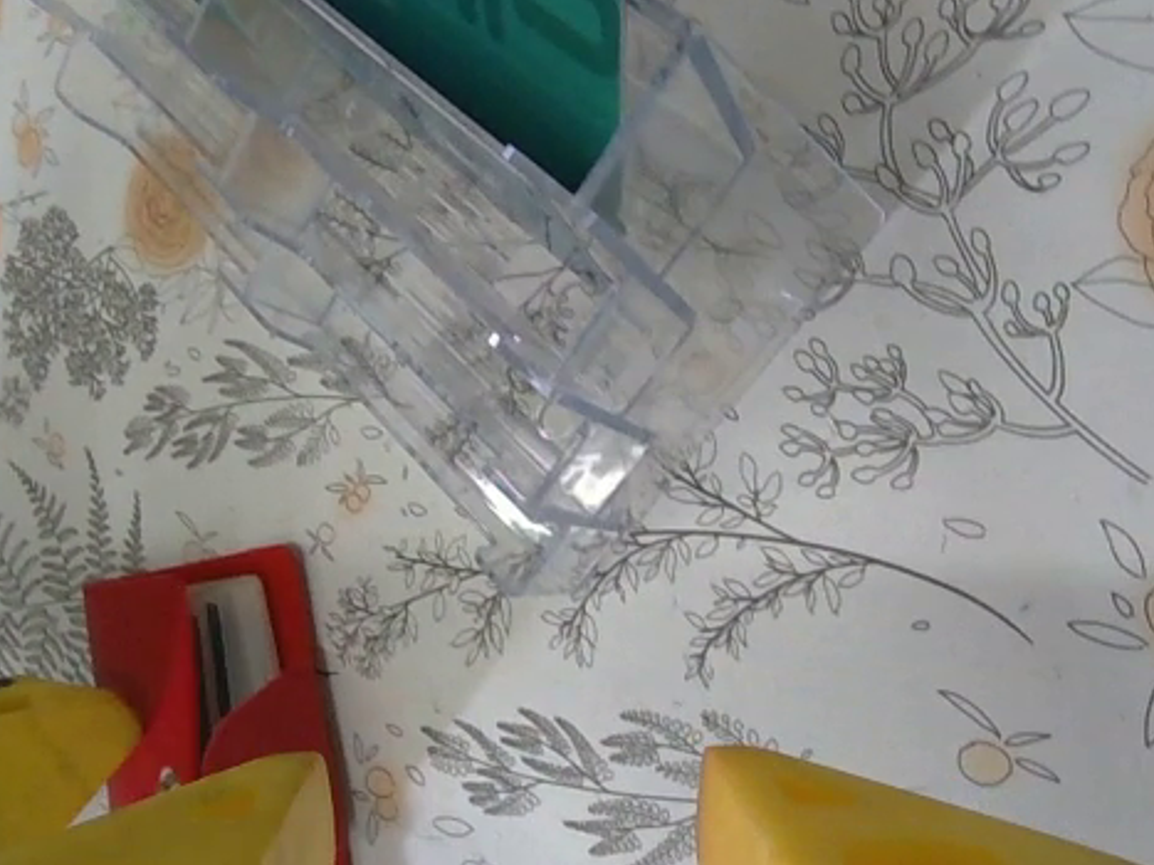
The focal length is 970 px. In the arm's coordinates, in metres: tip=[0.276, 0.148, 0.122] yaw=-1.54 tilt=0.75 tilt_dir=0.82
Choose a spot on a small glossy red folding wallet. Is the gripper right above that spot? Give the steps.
Small glossy red folding wallet: pixel (142, 628)
Spot straight below the gripper: (823, 639)
Error right in the image ≈ -0.185 m
Error up in the image ≈ -0.007 m
Image right, in the arm's axes = (cos(yaw), sin(yaw)) = (cos(-1.54), sin(-1.54)) = (0.031, -1.000)
Image up, in the arm's axes = (-sin(yaw), cos(yaw)) = (1.000, 0.031)
Move = error right × image right + error up × image up = -0.185 × (0.031, -1.000) + (-0.007) × (1.000, 0.031) = (-0.013, 0.185) m
Target = tip + move = (0.276, 0.148) + (-0.013, 0.185) = (0.263, 0.333) m
Length of the move = √((-0.013)² + 0.185²) = 0.185 m
Lined up (within 0.02 m)? 0.185 ≥ 0.02, so no
